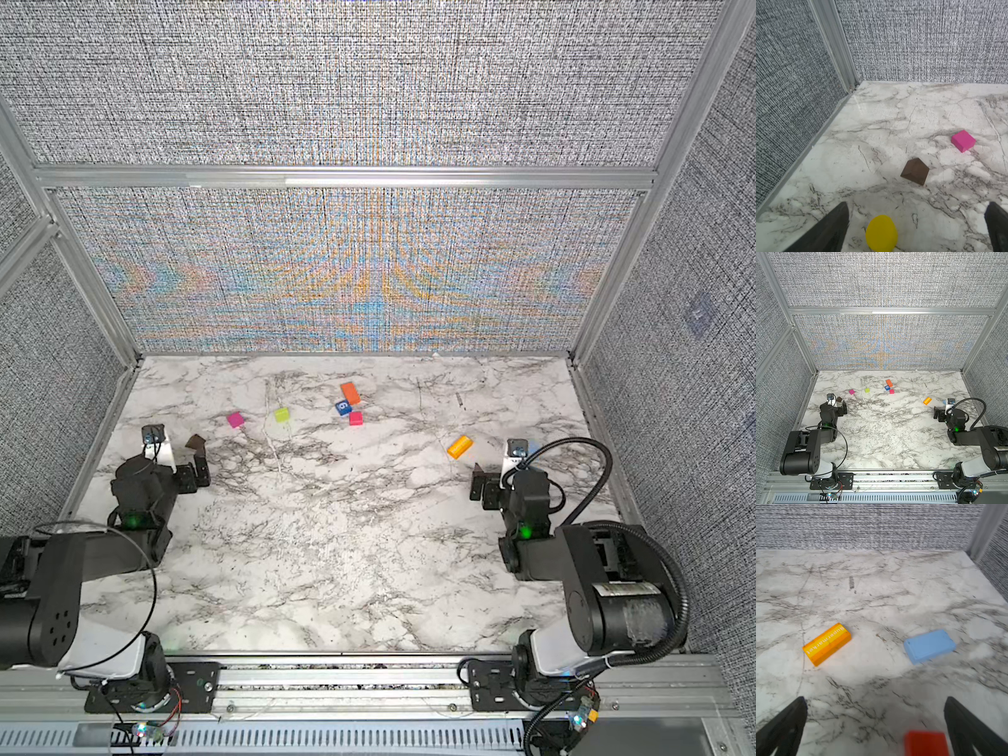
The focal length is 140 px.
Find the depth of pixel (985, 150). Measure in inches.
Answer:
8.3
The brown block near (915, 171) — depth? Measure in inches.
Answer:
7.9
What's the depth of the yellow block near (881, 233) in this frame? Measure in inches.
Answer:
5.9
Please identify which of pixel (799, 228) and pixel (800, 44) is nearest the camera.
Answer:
pixel (799, 228)
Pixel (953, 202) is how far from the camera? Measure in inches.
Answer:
6.8
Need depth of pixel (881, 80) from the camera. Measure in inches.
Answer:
19.3
